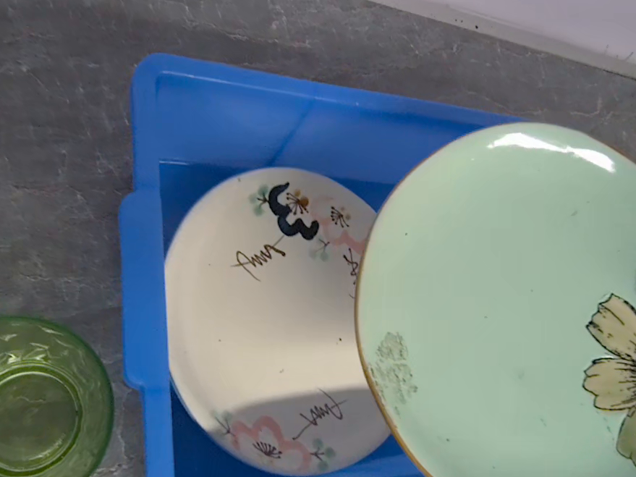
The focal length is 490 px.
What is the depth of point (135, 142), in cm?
25.2
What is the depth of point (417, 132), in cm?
36.2
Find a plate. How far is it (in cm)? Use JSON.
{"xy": [263, 259], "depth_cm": 34.7}
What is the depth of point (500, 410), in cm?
25.5
